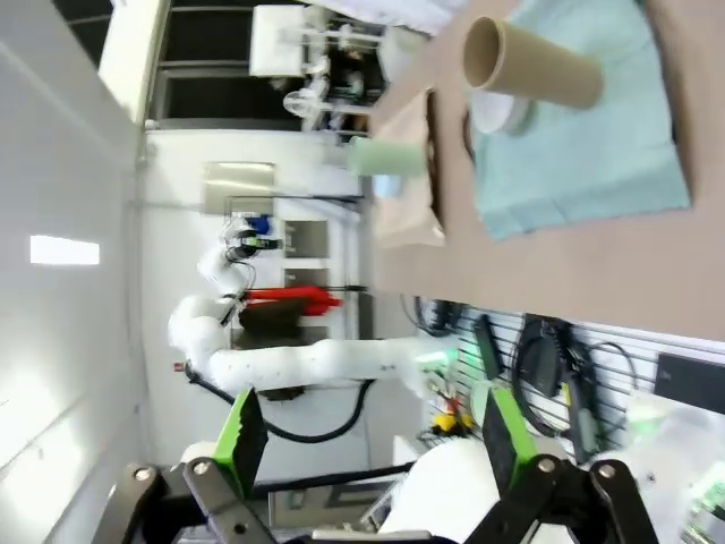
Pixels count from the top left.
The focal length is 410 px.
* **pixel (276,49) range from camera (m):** 3.0
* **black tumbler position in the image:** no black tumbler visible
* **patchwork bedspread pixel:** not in the image
